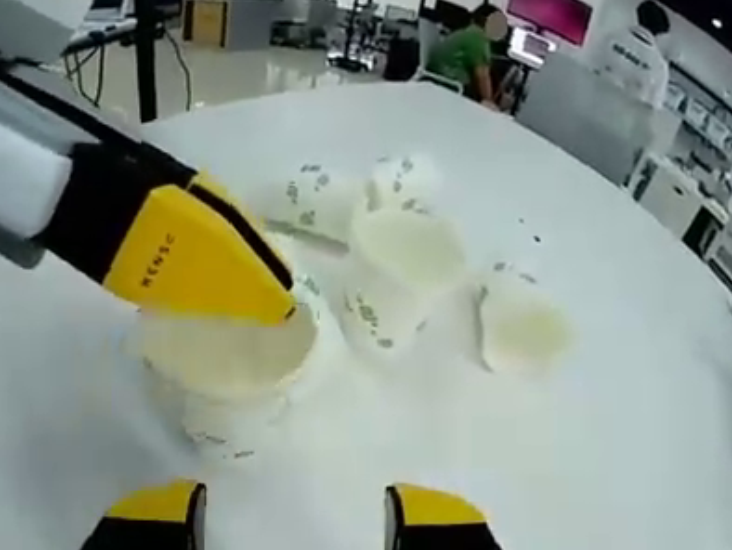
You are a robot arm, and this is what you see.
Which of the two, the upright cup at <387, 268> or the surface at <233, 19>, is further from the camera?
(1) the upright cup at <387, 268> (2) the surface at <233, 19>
(2)
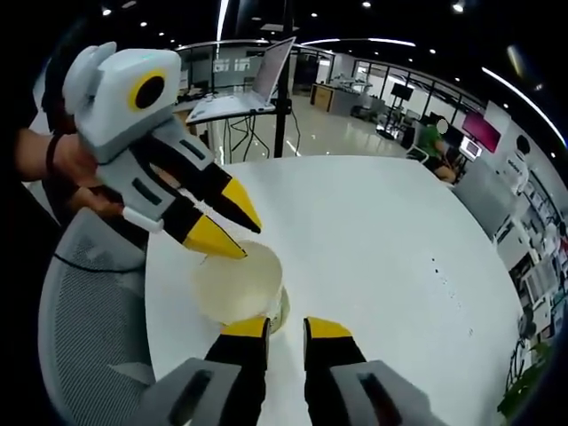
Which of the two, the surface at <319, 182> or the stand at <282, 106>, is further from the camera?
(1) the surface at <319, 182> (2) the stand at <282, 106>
(2)
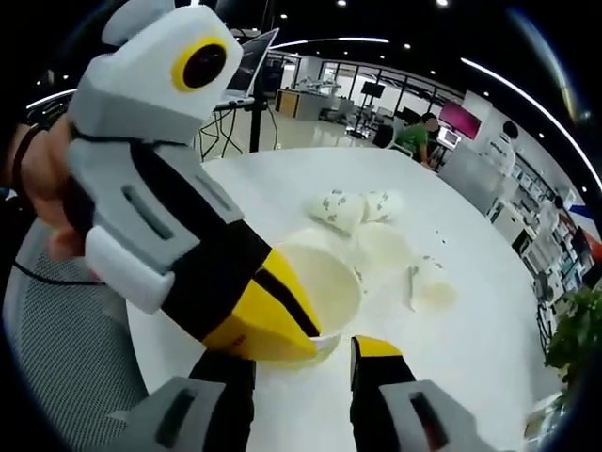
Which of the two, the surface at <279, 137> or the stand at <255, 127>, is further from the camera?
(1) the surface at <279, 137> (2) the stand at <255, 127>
(1)
